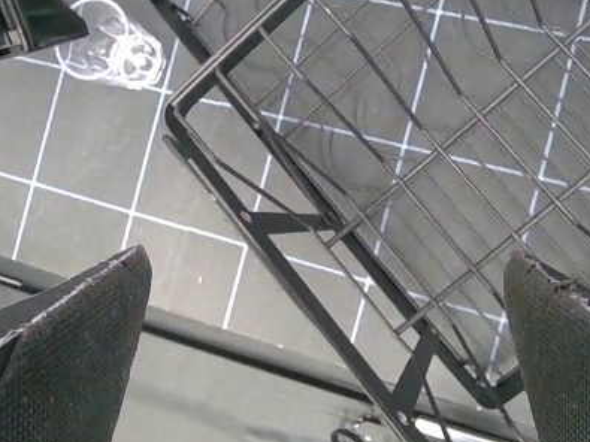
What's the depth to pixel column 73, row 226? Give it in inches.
20.9 in
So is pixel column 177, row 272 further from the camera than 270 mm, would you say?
Yes
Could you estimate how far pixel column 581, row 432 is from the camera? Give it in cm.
10.1 cm
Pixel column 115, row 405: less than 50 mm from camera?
No
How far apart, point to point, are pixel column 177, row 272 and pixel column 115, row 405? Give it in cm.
37.4 cm
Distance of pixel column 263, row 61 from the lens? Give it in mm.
480 mm
